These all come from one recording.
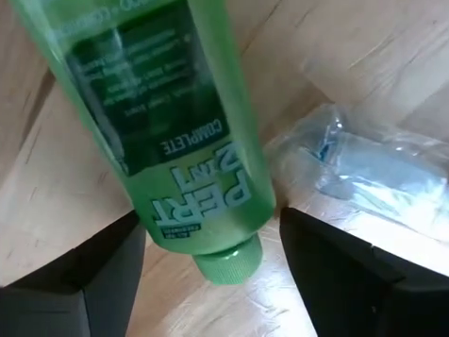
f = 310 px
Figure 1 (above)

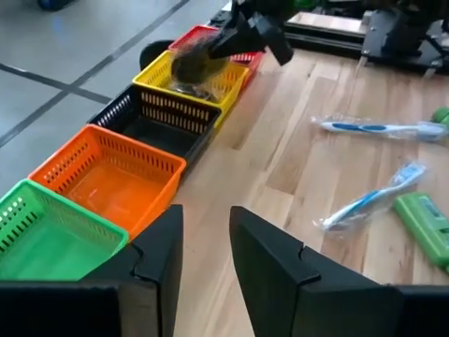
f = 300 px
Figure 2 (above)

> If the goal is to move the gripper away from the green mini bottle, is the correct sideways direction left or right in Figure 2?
left
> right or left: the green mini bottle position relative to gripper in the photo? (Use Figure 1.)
left
